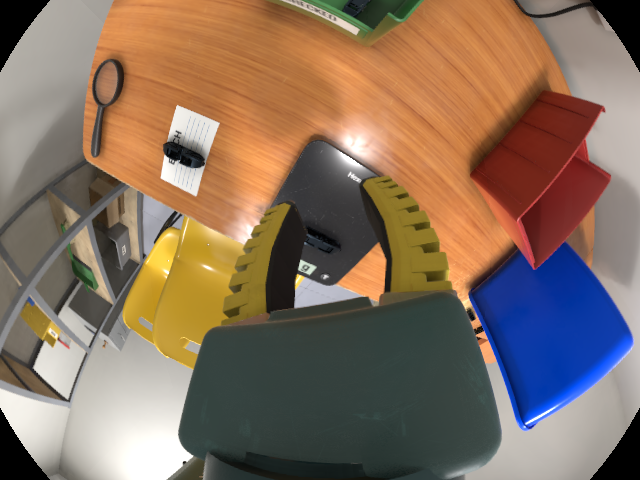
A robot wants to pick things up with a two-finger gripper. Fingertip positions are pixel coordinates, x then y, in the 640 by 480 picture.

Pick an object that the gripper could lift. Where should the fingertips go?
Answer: [[182, 171], [190, 134]]

